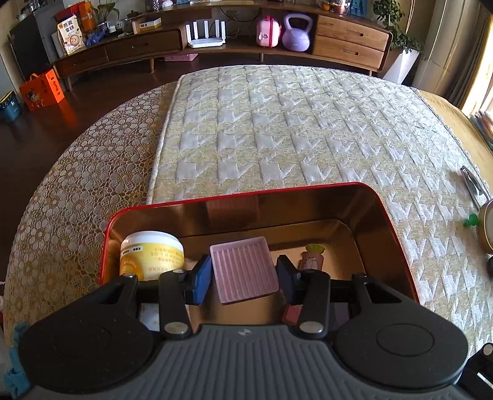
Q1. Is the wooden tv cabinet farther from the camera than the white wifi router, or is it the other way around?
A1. white wifi router

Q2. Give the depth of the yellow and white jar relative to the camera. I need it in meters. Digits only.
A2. 0.127

